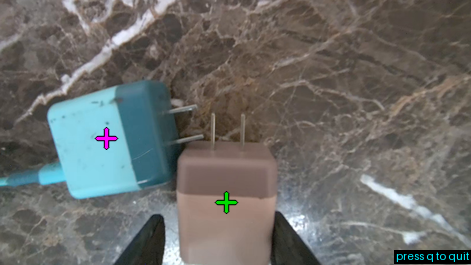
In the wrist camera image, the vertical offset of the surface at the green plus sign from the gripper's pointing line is 24 millimetres up.
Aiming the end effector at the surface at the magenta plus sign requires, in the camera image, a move up.
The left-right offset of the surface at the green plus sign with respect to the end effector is 5 millimetres right.
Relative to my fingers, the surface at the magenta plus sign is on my left.
